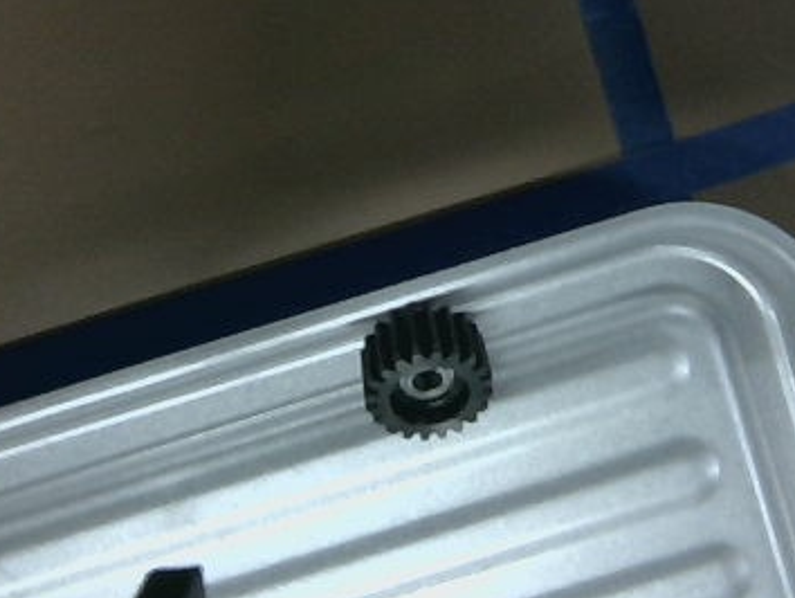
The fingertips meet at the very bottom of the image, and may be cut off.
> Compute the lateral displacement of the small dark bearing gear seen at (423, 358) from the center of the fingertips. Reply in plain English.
The lateral move that lines the hand up with the small dark bearing gear seen at (423, 358) is 15 millimeters to the left.
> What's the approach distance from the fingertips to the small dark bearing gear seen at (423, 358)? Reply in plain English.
Depth-wise, along the approach, the small dark bearing gear seen at (423, 358) lies in front of the fingers by 16 millimeters.
